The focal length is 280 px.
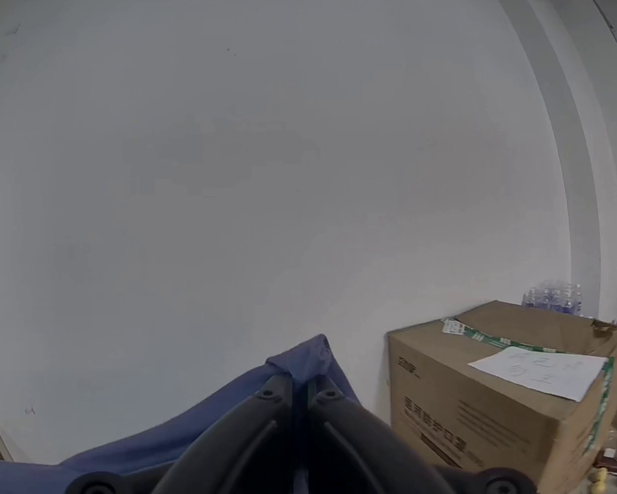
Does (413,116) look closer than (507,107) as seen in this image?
Yes

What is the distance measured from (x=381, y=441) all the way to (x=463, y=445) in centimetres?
69.7

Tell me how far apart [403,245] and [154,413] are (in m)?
0.929

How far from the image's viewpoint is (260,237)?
75.4 cm

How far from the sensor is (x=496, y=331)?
71.3 cm

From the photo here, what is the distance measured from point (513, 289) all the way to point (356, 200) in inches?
34.82

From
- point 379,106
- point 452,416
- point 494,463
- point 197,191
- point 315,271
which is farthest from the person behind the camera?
point 379,106

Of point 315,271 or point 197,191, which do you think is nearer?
point 197,191

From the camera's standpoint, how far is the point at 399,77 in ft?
2.968

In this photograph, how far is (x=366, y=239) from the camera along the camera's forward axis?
0.843 metres

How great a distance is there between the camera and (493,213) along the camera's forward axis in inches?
40.31

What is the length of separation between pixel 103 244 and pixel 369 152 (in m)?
0.826

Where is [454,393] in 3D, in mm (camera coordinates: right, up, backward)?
(345, -337, -550)

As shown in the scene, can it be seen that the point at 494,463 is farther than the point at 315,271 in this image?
No

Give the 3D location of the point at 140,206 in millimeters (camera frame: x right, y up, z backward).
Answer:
(-445, 113, -665)

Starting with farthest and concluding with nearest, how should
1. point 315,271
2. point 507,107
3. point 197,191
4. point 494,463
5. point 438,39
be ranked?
point 507,107, point 438,39, point 315,271, point 197,191, point 494,463

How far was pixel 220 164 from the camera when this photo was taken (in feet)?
2.384

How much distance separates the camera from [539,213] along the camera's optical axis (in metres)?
1.162

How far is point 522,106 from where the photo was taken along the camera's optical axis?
1179mm

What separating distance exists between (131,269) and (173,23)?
80.9 centimetres

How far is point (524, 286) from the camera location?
1101 mm

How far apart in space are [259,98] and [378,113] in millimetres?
394

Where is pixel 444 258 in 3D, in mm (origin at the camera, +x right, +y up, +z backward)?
(481, -37, -932)
